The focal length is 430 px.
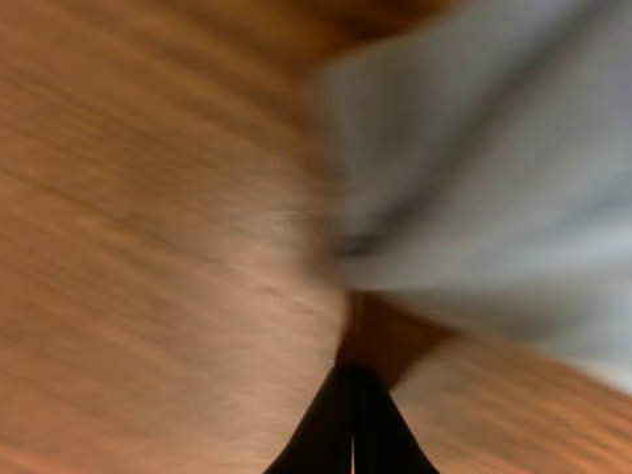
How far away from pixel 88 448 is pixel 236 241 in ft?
0.31

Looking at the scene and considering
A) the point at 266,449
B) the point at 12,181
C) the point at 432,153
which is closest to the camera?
the point at 432,153

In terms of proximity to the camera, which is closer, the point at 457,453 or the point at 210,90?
the point at 210,90

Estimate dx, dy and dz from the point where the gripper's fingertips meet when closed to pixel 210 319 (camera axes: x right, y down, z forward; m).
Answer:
(-0.031, -0.016, 0.000)

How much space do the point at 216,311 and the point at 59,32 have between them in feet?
0.18

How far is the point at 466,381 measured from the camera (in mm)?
88

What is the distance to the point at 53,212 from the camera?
0.09 meters

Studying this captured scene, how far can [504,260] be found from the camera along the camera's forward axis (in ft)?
0.24

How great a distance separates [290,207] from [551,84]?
4.5 centimetres

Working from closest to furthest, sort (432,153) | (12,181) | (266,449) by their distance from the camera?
1. (432,153)
2. (12,181)
3. (266,449)

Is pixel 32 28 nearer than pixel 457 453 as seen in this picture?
Yes

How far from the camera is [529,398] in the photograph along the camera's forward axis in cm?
8.6

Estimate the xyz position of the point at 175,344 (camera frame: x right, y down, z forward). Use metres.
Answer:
(-0.032, 0.025, 0.101)

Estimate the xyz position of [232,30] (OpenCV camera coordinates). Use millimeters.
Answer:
(-12, -30, 64)

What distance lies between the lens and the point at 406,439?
0.203 feet

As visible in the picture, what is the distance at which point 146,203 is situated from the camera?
84mm

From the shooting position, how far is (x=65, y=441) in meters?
0.13

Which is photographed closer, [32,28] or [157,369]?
[32,28]

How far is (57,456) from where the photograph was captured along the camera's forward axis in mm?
139

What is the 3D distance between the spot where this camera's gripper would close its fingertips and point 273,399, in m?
0.02

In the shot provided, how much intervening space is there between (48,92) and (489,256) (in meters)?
0.08

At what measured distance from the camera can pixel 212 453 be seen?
4.78 inches

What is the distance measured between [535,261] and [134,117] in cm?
7.3

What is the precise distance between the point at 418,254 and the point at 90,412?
0.10 m

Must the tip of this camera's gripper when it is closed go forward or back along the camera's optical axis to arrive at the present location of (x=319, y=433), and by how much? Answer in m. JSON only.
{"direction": "back", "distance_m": 0.030}

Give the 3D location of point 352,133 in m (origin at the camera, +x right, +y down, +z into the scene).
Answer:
(0.006, -0.016, 0.068)

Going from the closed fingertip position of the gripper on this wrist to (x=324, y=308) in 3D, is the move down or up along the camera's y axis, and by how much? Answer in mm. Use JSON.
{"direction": "up", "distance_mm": 20}
